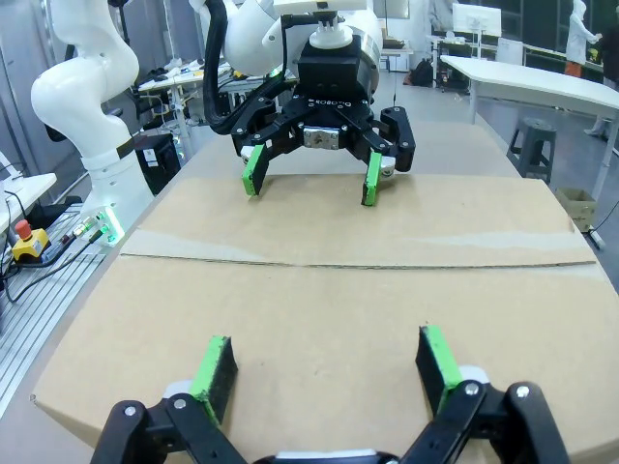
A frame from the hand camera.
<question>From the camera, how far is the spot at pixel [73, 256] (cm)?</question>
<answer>64 cm.</answer>
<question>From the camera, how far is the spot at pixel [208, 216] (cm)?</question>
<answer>26 cm.</answer>
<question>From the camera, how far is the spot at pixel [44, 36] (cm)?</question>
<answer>198 cm.</answer>
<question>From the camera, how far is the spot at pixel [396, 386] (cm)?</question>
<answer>14 cm.</answer>
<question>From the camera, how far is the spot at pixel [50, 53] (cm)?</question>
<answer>213 cm.</answer>
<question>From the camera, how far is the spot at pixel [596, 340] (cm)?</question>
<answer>14 cm.</answer>
